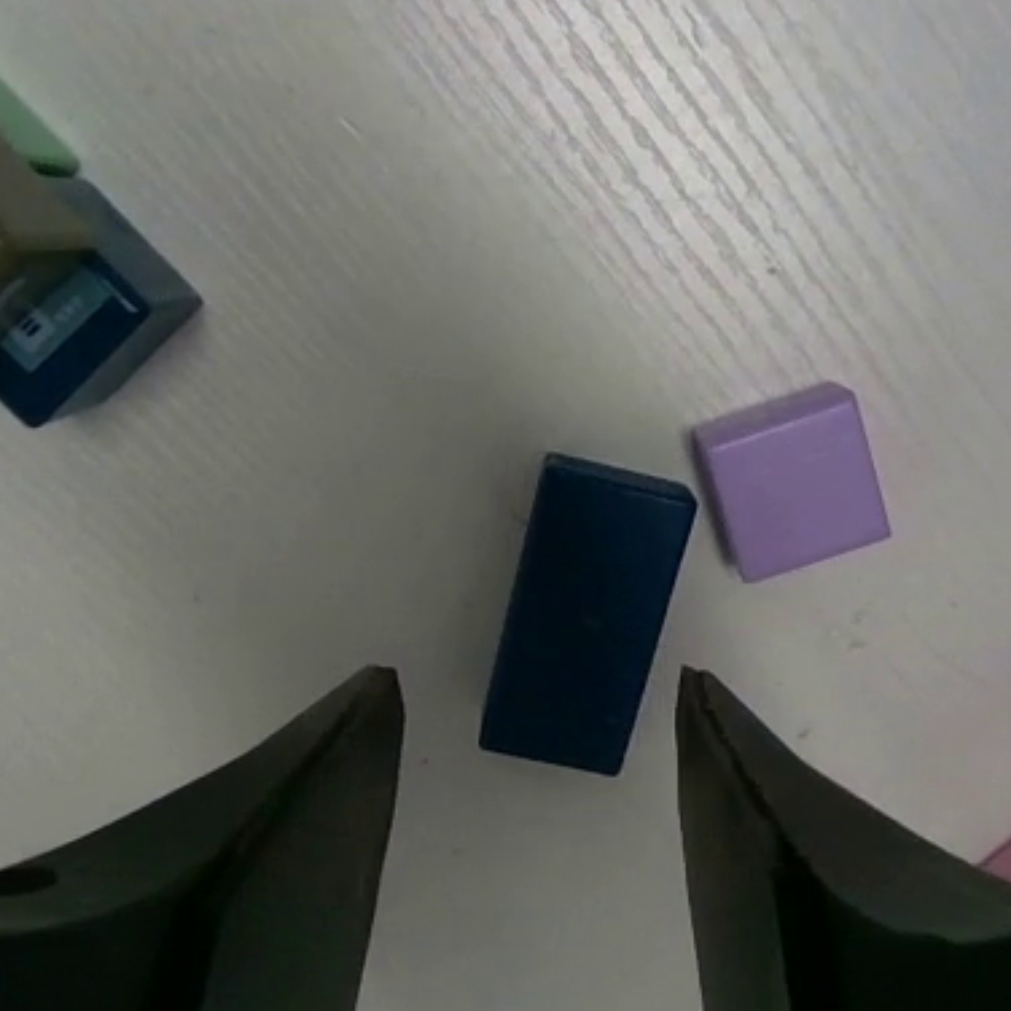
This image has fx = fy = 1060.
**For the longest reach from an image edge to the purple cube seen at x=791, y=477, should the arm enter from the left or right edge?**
left

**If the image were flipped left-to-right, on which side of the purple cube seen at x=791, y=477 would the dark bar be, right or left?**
right

